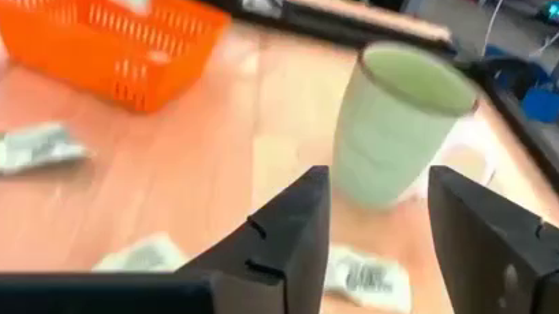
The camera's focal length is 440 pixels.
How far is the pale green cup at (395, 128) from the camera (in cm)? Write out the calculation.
Real size ~ 7.3 cm
Endpoints: (347, 87), (431, 159)
Size in pixels = sqrt((431 - 347)**2 + (159 - 87)**2) = 111 px
Depth = focal length * real size / size in pixels = 440 * 7.3 / 111 = 28.9 cm
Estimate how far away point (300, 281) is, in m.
0.068
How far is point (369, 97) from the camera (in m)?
0.281
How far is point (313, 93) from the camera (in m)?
0.447
